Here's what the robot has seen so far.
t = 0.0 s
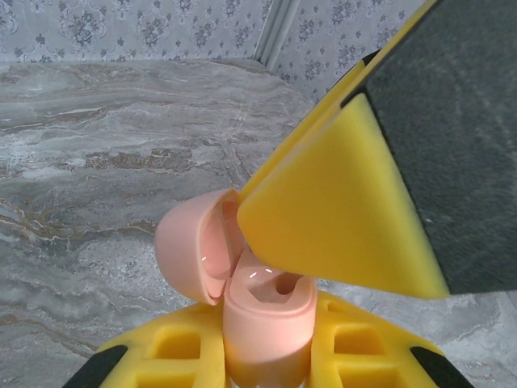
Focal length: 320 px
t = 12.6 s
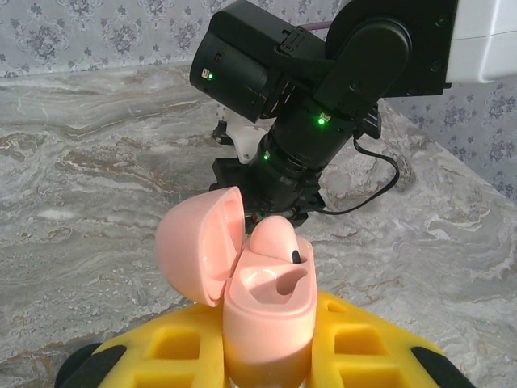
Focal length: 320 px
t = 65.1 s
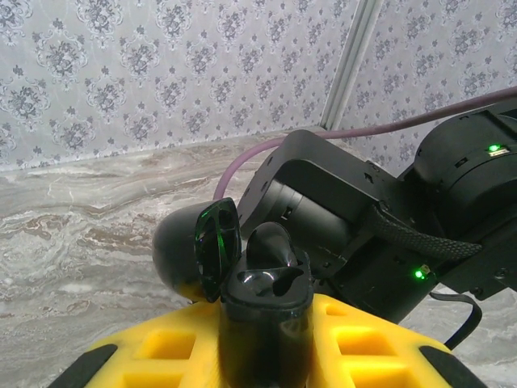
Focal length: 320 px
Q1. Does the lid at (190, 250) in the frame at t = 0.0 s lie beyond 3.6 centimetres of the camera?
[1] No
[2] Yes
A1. 2

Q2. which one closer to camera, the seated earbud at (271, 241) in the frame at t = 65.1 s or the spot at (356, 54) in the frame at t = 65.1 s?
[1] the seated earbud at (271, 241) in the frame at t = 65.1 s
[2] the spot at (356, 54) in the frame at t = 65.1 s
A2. 1

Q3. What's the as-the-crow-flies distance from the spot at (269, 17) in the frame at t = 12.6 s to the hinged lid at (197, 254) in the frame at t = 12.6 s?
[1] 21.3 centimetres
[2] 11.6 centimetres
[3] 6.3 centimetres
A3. 1

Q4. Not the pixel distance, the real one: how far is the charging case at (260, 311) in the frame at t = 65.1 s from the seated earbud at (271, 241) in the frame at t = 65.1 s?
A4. 2.7 centimetres

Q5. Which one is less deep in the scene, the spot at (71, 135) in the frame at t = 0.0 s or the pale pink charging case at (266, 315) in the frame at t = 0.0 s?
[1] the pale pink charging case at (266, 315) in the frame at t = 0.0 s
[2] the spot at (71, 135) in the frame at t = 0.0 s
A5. 1

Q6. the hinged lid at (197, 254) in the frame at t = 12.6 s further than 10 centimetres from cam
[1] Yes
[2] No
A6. 2

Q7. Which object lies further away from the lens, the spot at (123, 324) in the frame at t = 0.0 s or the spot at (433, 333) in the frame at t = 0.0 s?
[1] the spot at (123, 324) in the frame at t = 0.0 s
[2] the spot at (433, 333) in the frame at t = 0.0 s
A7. 2

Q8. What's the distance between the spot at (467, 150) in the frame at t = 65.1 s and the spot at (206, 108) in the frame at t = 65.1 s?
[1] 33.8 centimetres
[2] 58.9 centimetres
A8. 2

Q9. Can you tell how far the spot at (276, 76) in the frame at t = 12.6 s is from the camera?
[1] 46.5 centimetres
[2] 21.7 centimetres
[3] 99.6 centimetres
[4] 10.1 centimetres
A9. 2

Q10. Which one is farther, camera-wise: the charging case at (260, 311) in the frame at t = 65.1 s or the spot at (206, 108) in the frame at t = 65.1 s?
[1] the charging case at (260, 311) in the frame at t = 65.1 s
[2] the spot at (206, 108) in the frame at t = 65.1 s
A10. 2

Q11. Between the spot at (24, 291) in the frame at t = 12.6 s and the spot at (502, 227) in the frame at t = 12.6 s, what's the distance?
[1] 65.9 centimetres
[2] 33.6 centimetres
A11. 1

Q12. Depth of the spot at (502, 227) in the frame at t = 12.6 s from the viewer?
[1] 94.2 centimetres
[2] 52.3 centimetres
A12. 2

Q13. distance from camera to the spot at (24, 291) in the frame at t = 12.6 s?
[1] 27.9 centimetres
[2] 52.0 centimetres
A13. 1

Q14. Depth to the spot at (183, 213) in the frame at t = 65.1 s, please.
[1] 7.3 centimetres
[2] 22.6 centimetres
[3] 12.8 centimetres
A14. 1

